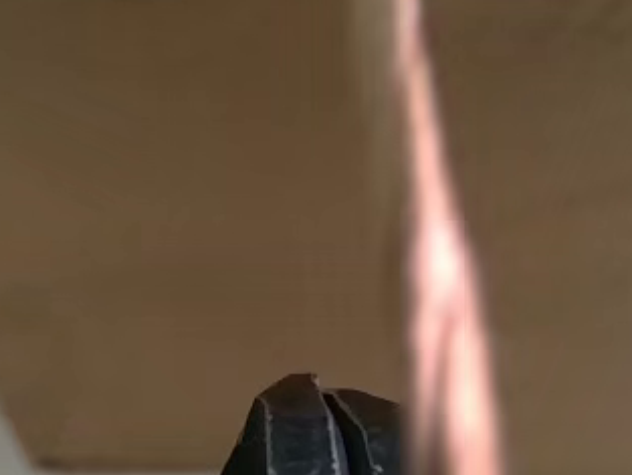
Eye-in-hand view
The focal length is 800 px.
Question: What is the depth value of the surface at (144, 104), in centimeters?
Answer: The surface at (144, 104) sits about 8.7 cm away.

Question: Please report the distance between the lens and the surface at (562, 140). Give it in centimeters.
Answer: It's about 9.2 cm away.

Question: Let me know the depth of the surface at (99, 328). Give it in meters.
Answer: 0.118 m or so.

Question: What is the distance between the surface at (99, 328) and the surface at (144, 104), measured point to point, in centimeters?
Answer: Straight line: 4.5 cm.

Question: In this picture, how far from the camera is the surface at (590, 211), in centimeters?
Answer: Roughly 10.0 cm.

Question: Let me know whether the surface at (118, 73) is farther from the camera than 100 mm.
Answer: no

